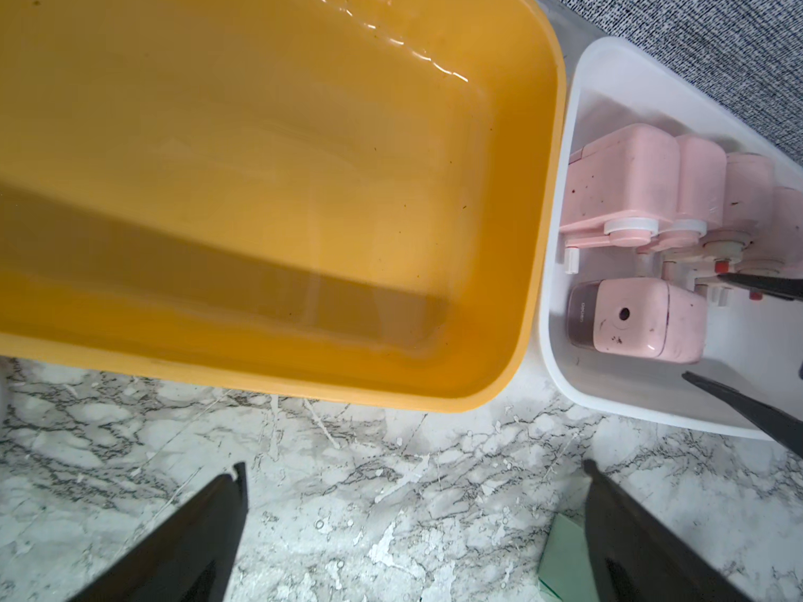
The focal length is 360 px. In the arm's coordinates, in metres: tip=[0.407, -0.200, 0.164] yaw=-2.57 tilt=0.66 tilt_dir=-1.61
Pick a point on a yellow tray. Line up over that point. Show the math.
Yellow tray: at (219, 176)
Where the gripper would land: (312, 386)
Offset right in the picture ≈ -0.057 m
Offset up in the picture ≈ 0.121 m
Picture right, in the arm's axes = (cos(yaw), sin(yaw)) = (cos(-2.57), sin(-2.57)) = (-0.841, -0.541)
Picture up, in the arm's axes = (-sin(yaw), cos(yaw)) = (0.541, -0.841)
Move = offset right × picture right + offset up × picture up = -0.057 × (-0.841, -0.541) + 0.121 × (0.541, -0.841) = (0.113, -0.071) m
Target = tip + move = (0.407, -0.200) + (0.113, -0.071) = (0.520, -0.271) m
Distance to move = √(0.113² + (-0.071)²) = 0.133 m
Lined up to begin with (within 0.02 m)? 0.133 ≥ 0.02, so no
